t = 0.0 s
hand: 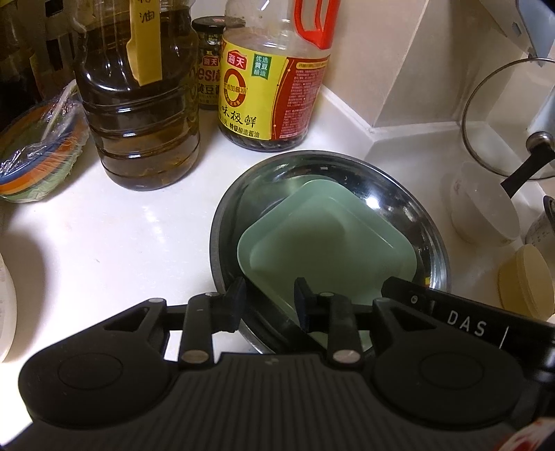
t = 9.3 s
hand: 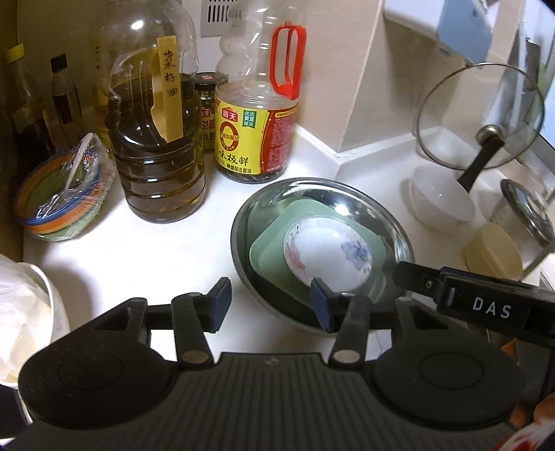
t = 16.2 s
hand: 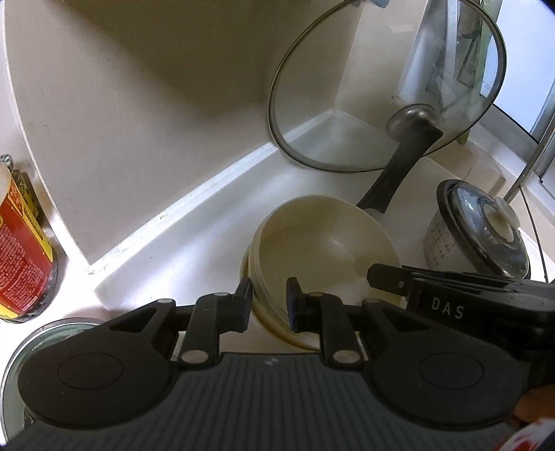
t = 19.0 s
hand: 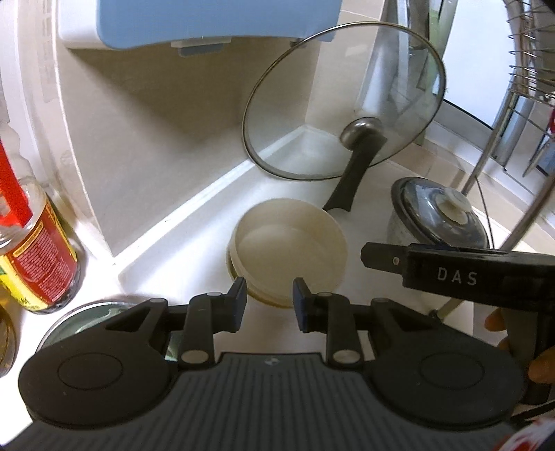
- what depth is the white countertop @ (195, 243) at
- 327 mm
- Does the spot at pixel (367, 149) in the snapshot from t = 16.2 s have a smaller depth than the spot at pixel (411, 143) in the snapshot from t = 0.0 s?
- no
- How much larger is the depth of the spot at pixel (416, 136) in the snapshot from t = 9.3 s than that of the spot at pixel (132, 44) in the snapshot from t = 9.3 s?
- 305 mm
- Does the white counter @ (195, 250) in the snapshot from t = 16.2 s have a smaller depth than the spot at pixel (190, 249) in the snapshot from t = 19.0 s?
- yes
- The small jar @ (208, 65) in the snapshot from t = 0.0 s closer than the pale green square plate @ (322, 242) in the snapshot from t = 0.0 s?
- no
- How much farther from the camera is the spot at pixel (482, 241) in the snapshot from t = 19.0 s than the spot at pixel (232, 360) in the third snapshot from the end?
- 233 mm
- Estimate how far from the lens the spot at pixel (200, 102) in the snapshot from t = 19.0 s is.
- 243 mm
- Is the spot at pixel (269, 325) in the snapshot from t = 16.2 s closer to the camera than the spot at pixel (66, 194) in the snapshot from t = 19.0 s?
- yes
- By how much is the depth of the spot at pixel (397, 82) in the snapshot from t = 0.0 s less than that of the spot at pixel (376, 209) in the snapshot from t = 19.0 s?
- 241 mm
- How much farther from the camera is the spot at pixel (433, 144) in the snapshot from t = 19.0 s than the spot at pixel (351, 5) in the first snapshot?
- 274 mm
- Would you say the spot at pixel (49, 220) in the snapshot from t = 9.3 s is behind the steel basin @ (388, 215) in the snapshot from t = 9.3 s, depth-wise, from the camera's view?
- no
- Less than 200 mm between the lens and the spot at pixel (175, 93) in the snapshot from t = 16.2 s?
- yes
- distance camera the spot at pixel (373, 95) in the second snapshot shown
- 300 mm
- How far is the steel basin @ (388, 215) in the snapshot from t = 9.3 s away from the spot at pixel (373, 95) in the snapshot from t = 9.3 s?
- 161 mm
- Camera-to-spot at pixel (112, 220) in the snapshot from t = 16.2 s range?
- 166 mm
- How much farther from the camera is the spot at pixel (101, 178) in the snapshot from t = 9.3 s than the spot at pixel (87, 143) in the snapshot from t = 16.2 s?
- 148 mm
